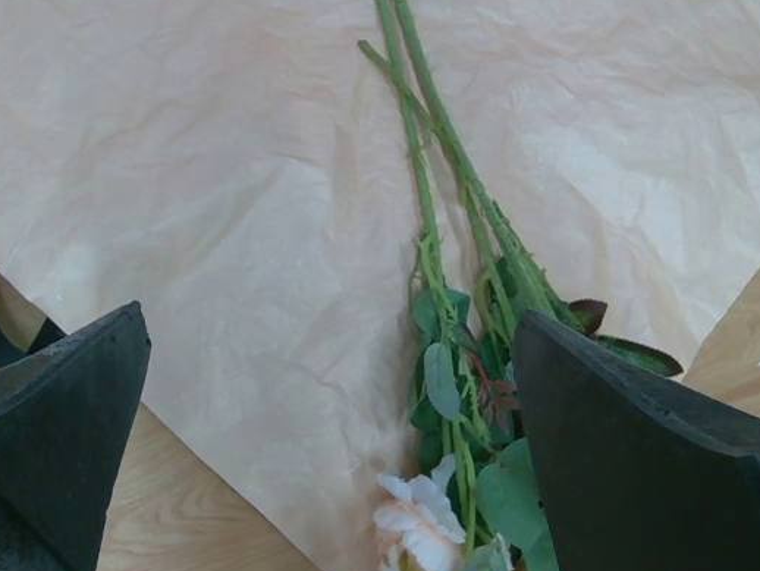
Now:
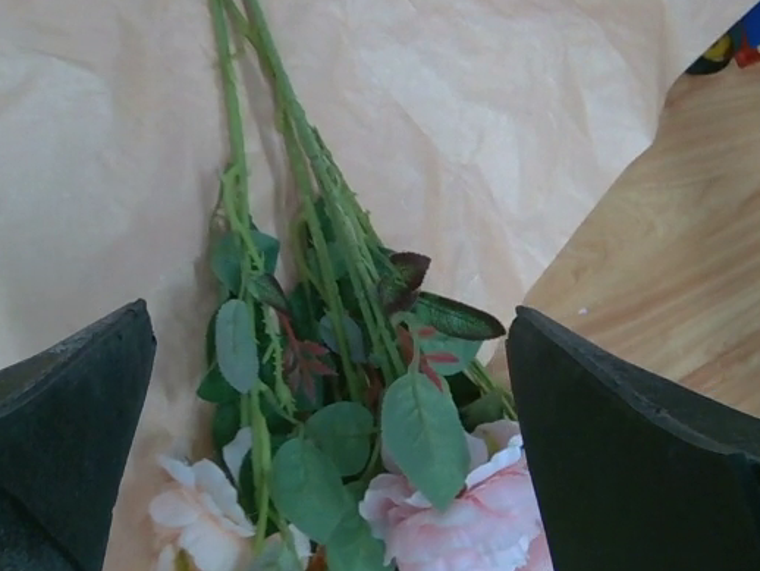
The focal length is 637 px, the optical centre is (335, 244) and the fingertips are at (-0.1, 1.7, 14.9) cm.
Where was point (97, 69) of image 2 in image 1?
[320, 165]
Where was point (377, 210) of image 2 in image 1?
[551, 269]
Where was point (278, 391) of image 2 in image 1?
[475, 423]
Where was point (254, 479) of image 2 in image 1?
[460, 497]
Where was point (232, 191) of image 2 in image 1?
[428, 255]
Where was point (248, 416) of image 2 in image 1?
[451, 444]
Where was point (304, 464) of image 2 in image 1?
[503, 486]
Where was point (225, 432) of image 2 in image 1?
[429, 460]
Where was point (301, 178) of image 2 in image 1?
[482, 244]
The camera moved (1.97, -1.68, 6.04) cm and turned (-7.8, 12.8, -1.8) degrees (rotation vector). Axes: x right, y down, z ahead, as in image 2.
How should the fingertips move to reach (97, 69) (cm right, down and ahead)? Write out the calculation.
Same point in image 1: (320, 165)
Lens distortion: small
Without the rotation = (320, 165) rotated by (7.8, -12.8, 1.8) degrees = (176, 68)
Parallax in x = 176 − 97 = 79 px
Pixels from centre = 176 − 335 = -159 px
Depth = (focal length × move right − pixels from centre × move ahead) ÷ parallax = (637 × 1.97 − (-159) × 6.04) ÷ 79 = (1254.89 − (-960.36)) ÷ 79 = 2215.25 ÷ 79 = 28.0 cm
Right of the camera ≈ -10.6 cm
Down from the camera ≈ -7.8 cm
Offset = (right, down, depth) − fingertips = (-10.6, -7.8, 28.0) − (-0.1, 1.7, 14.9) = (-10.5, -9.5, 13.1) cm
Would closing now pinch that exact spot? no
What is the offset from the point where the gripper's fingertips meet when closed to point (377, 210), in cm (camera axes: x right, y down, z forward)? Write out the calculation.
Same point in image 1: (551, 269)
Lens distortion: small
Without the rotation = (551, 269) rotated by (7.8, -12.8, 1.8) degrees = (402, 187)
Parallax in x = 402 − 377 = 25 px
Pixels from centre = 402 − 335 = 67 px
Depth = (focal length × move right − pixels from centre × move ahead) ÷ parallax = (637 × 1.97 − 67 × 6.04) ÷ 25 = (1254.89 − 404.68) ÷ 25 = 850.21 ÷ 25 = 34.0 cm
Right of the camera = (x − centre x) × depth ÷ focal length = (377 − 335) × 34.0 ÷ 637 = 2.2 cm
Down from the camera = (y − centre y) × depth ÷ focal length = (210 − 244) × 34.0 ÷ 637 = -1.8 cm
Offset = (right, down, depth) − fingertips = (2.2, -1.8, 34.0) − (-0.1, 1.7, 14.9) = (2.3, -3.5, 19.1) cm
Would closing now pinch that exact spot? no
